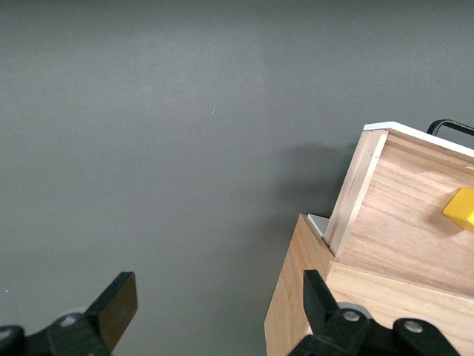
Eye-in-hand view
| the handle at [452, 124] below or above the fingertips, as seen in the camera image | above |
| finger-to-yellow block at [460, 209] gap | 407 mm |
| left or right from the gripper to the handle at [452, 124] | right |
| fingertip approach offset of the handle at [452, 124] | 238 mm |
